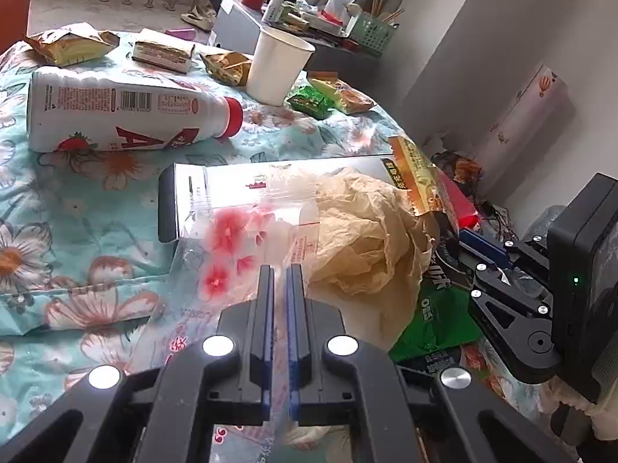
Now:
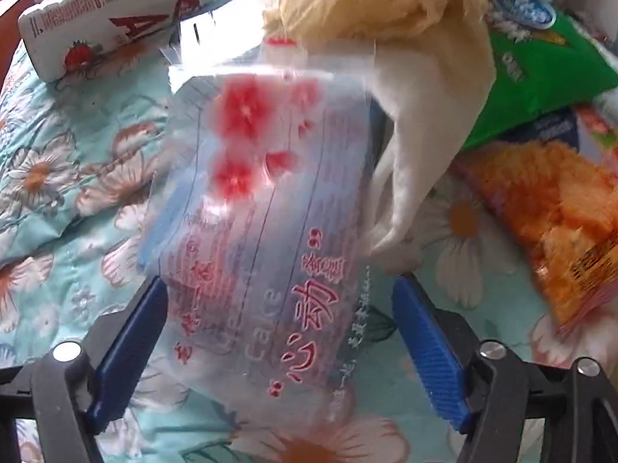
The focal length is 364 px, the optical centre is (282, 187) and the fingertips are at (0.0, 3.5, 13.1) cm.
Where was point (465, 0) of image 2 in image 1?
[415, 261]
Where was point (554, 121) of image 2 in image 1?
[442, 357]
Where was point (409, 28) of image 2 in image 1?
[370, 282]
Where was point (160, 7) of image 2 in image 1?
[161, 133]
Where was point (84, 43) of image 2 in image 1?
[84, 138]
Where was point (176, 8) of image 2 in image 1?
[173, 139]
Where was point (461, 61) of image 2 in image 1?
[394, 314]
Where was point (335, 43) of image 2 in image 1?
[317, 288]
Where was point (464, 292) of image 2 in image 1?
out of view
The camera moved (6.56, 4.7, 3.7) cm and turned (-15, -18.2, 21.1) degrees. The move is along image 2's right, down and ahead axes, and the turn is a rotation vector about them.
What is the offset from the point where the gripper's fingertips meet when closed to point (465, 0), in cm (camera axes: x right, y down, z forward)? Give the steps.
Match in image 1: (415, 261)
Lens distortion: too large to triangulate
Estimated depth ~ 16.5 cm
Right of the camera ~ 10.3 cm
Down from the camera ~ -10.5 cm
Offset = (right, down, depth) - fingertips = (10.3, -10.5, 16.5) - (0.0, 3.5, 13.1) = (10.3, -14.0, 3.4) cm
Between the fingers? no
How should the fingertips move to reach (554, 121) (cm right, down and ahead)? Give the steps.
Match in image 1: (442, 357)
Lens distortion: too large to triangulate
Estimated depth ~ 17.2 cm
Right of the camera ~ 16.4 cm
Down from the camera ~ -3.9 cm
Offset = (right, down, depth) - fingertips = (16.4, -3.9, 17.2) - (0.0, 3.5, 13.1) = (16.4, -7.4, 4.1) cm
Between the fingers? no
